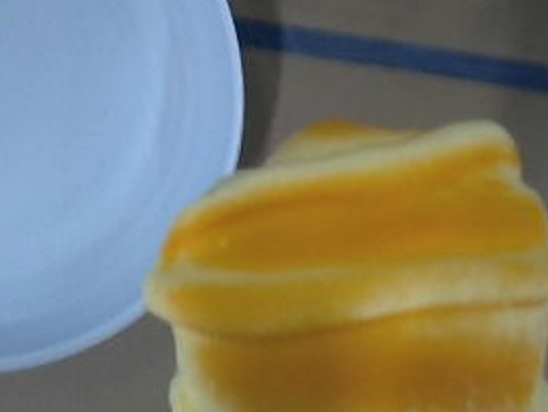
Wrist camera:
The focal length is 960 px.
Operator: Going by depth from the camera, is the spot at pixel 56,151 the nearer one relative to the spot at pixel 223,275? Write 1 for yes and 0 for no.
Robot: 0
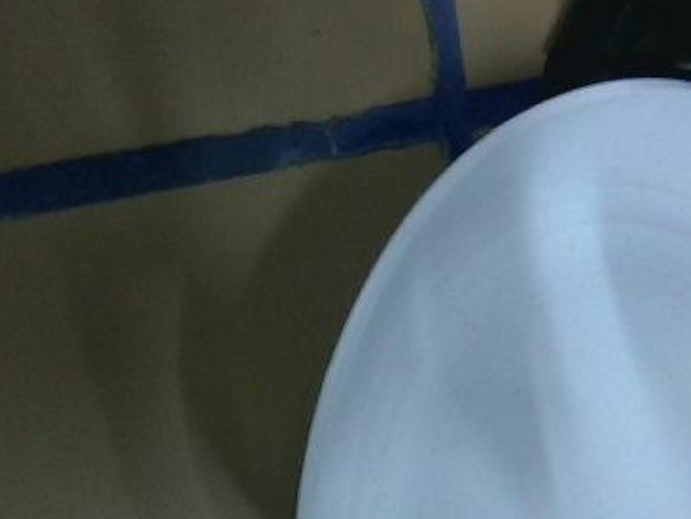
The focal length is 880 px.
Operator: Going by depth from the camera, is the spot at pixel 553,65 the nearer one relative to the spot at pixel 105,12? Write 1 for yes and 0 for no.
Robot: 0
